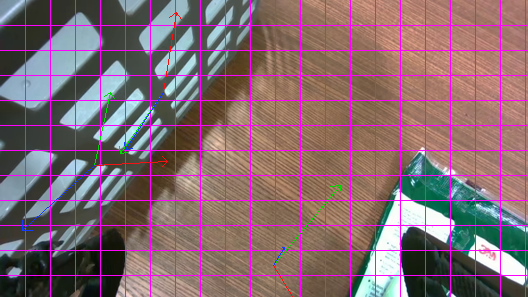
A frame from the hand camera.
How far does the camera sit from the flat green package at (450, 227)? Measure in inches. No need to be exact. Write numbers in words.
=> nine inches
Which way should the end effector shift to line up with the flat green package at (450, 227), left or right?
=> right
